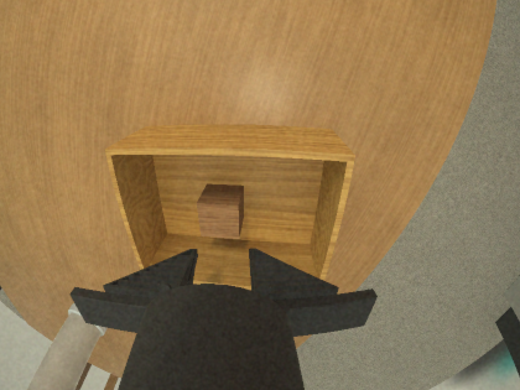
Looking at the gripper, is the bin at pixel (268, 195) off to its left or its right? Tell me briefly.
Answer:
The bin? right.
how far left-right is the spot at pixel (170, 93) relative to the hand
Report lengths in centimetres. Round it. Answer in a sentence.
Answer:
It comes to 4 cm left.
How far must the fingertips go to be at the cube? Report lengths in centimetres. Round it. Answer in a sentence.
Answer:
I'd put it at 5 cm.
